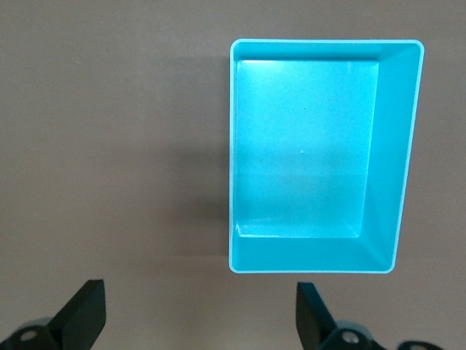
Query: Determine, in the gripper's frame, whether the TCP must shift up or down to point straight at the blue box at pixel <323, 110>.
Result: The gripper should go up.
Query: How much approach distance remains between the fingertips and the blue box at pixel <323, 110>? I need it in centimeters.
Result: Looks like 36.5 cm.
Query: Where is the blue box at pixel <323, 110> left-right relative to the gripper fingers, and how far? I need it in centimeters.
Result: Something like 16.9 cm right.
